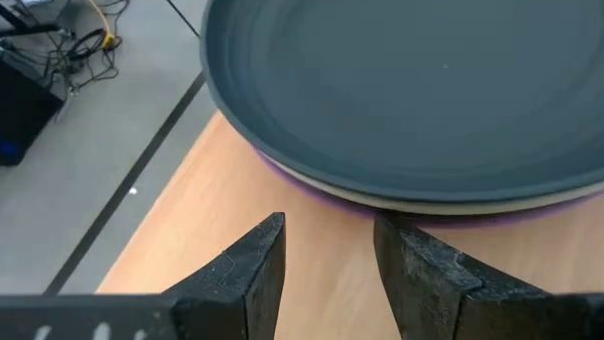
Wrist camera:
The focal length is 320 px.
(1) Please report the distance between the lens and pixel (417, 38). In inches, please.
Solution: 6.2 in
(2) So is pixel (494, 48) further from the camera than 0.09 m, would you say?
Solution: Yep
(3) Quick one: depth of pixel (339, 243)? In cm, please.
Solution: 14.5 cm
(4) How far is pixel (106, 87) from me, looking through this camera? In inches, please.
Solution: 74.4 in
